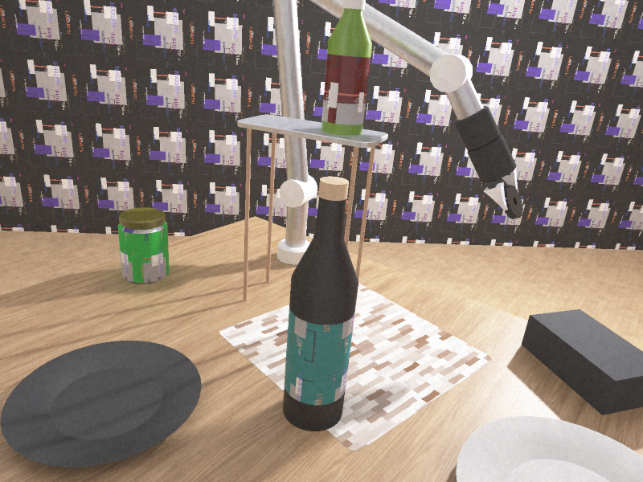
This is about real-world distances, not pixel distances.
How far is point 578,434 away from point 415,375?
0.692 feet

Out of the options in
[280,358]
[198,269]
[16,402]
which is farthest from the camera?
[198,269]

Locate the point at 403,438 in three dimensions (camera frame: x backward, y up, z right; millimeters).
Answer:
(-590, -238, 99)

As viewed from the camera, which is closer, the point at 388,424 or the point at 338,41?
the point at 388,424

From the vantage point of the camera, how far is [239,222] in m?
1.195

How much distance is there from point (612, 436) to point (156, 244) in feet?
2.432

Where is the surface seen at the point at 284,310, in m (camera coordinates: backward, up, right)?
(-0.837, -0.119, -0.064)

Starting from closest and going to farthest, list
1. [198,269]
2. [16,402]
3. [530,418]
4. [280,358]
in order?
1. [16,402]
2. [530,418]
3. [280,358]
4. [198,269]

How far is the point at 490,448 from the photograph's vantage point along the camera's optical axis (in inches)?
22.41

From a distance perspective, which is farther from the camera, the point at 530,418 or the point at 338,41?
the point at 338,41

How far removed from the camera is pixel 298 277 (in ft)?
1.741

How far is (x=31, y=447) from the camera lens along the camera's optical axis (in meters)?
0.518

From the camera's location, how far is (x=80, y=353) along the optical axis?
2.187ft

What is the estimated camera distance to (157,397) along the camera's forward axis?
0.614 meters

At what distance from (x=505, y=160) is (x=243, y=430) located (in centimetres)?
54.9

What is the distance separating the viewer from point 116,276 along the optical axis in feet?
2.946

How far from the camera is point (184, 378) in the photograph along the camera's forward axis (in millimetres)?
638

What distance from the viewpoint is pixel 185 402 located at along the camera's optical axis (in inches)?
23.55

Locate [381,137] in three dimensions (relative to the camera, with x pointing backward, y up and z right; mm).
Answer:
(-711, 150, 87)

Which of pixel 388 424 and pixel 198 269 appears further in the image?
pixel 198 269

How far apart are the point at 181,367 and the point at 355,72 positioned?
0.464 m

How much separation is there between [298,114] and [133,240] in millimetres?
372

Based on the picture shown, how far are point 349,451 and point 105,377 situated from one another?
0.330 metres
